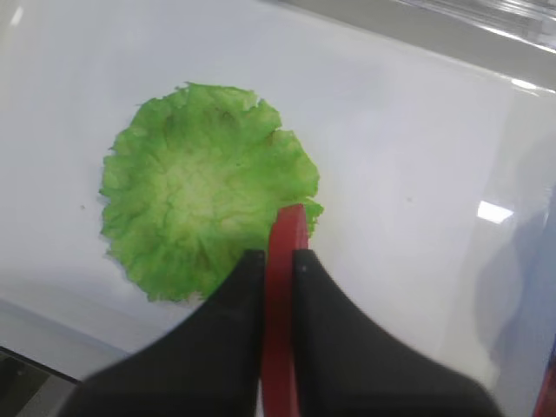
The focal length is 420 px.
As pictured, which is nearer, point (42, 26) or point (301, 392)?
point (301, 392)

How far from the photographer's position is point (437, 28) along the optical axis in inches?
9.40

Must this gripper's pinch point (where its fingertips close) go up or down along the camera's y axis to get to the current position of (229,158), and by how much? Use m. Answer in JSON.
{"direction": "up", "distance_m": 0.045}

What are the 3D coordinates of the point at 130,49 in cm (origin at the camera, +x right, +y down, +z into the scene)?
(-9.1, -8.9, 26.0)

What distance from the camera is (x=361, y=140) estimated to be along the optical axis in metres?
0.248

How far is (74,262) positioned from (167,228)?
0.210ft

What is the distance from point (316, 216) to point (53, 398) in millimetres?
172

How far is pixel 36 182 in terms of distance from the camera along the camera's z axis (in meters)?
0.250

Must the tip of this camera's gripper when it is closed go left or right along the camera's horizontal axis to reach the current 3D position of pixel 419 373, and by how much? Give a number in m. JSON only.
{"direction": "right", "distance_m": 0.019}

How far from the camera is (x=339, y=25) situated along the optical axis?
0.258 m

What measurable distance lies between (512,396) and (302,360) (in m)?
0.198

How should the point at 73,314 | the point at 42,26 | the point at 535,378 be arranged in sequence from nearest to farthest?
the point at 535,378, the point at 73,314, the point at 42,26

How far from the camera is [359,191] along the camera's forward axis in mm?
244

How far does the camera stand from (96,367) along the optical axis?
0.229 meters

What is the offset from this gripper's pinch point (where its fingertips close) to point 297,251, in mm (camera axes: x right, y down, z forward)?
(5, -10, -6)

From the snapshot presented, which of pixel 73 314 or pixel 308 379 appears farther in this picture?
pixel 73 314

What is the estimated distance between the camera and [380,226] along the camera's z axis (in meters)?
0.241

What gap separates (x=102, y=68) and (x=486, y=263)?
9.88 inches

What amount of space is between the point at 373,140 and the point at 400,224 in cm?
5.1

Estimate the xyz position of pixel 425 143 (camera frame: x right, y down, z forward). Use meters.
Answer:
(0.084, -0.030, 0.247)

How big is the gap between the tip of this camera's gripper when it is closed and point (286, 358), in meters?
0.022

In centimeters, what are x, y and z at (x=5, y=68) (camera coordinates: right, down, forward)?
(-16.7, -7.8, 26.0)

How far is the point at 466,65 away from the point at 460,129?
0.039m

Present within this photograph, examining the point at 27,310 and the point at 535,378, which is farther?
the point at 27,310

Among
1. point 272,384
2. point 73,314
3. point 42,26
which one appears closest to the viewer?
point 272,384

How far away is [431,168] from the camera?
24.5cm

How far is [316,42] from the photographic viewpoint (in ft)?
0.844
